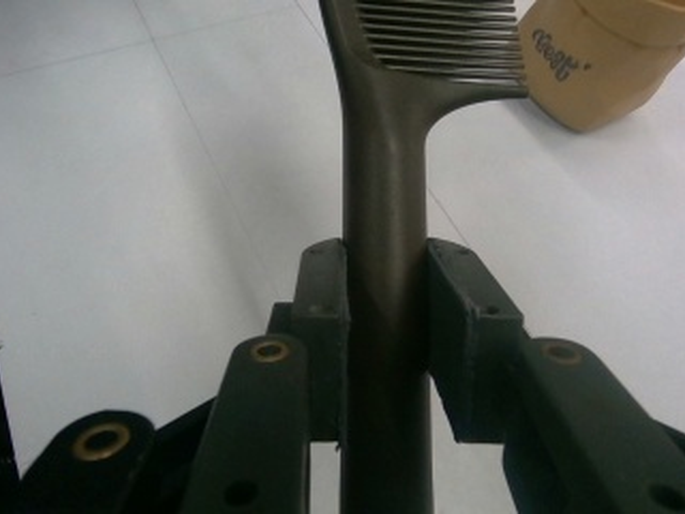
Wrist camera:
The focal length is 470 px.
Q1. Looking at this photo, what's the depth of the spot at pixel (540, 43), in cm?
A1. Approx. 24.7 cm.

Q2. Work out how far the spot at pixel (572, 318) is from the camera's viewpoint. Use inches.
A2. Approx. 8.3 in.

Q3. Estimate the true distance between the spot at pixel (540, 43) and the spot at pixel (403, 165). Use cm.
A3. Approx. 20.9 cm.

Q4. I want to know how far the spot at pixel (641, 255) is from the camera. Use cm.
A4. Approx. 23.0 cm.

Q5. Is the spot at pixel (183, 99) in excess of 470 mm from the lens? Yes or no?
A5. No.

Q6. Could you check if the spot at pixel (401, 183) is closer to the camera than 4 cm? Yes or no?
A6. No.

